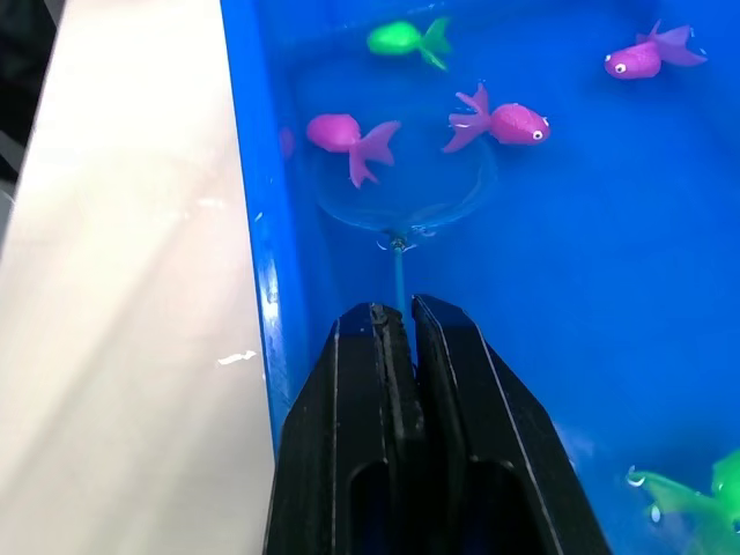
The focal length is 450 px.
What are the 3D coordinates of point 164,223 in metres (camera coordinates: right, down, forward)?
(-0.100, -0.024, 0.217)

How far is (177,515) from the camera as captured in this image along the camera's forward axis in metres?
0.158

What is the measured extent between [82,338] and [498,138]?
195mm

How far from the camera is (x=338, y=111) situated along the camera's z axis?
0.196m

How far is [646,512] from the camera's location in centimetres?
12.8

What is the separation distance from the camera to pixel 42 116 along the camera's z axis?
0.265m

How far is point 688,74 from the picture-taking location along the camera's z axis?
197 mm

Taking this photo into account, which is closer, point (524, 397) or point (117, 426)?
point (524, 397)

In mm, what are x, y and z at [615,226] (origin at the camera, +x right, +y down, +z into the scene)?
(93, -18, 170)

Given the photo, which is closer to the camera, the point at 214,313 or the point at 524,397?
the point at 524,397

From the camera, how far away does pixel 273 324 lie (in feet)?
0.303

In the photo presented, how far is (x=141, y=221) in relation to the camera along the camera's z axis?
220mm

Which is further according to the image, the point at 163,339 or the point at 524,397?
the point at 163,339

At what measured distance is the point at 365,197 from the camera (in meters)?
0.178

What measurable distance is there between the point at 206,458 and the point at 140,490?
0.026 metres

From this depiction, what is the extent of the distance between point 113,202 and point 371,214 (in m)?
0.142

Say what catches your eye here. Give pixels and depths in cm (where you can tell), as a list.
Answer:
- net handle [397, 275]
- green fish [404, 38]: 20.3 cm

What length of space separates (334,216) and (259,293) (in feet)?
0.278
